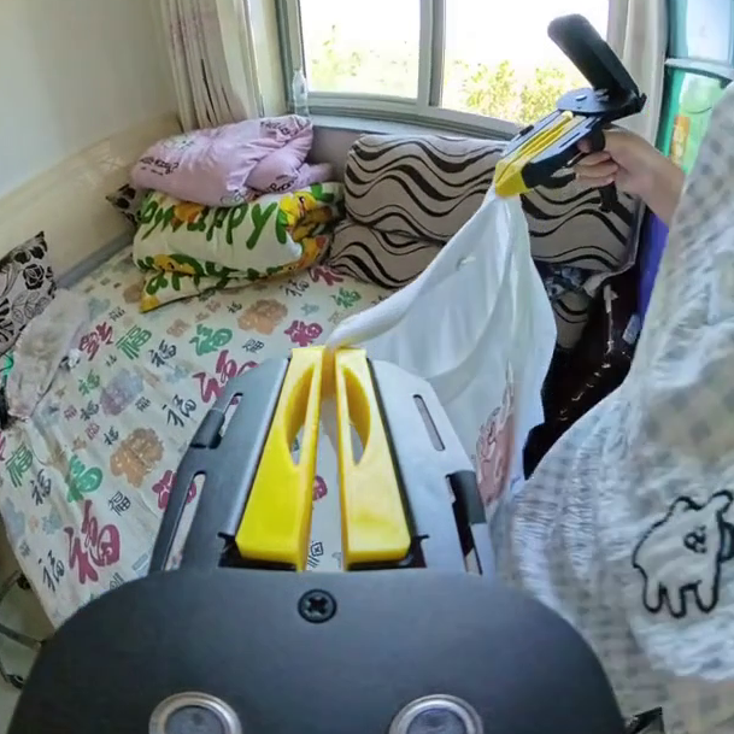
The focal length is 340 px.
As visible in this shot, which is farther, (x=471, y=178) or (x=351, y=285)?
(x=351, y=285)

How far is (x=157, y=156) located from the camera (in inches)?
41.94

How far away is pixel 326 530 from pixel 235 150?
1224 mm

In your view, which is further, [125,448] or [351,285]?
[351,285]

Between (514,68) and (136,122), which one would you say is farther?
(136,122)

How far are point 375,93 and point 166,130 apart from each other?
121.0cm

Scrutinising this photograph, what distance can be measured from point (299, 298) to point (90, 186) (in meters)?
1.300

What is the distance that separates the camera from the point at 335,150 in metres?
1.161

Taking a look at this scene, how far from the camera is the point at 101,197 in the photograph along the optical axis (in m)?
1.245

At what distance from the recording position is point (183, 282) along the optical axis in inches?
45.71

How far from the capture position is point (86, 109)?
0.945 metres

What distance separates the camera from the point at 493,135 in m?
1.031

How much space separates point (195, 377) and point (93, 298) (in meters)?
0.814

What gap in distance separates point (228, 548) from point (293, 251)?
1133mm

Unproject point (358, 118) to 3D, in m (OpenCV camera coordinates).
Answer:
(-0.008, -1.023, 1.169)

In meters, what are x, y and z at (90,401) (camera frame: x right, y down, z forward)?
(-0.901, 0.133, 0.874)

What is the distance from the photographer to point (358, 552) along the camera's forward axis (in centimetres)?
6.3

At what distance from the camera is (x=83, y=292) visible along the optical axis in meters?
1.202

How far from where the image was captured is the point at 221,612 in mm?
44

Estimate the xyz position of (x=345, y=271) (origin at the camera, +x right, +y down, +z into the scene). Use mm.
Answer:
(-80, -367, 1271)

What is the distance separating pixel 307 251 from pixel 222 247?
12.66 inches
